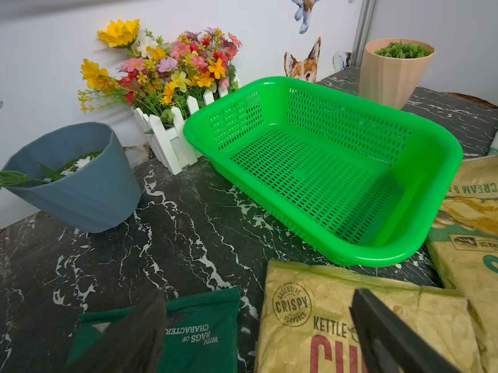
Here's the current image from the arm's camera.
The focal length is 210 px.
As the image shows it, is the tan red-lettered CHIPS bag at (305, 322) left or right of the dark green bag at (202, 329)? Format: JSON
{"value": "right"}
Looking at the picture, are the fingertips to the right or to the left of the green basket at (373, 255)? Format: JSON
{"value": "left"}
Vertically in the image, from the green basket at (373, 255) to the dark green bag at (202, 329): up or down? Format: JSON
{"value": "down"}
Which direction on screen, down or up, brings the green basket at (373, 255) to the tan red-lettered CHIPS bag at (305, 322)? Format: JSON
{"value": "down"}
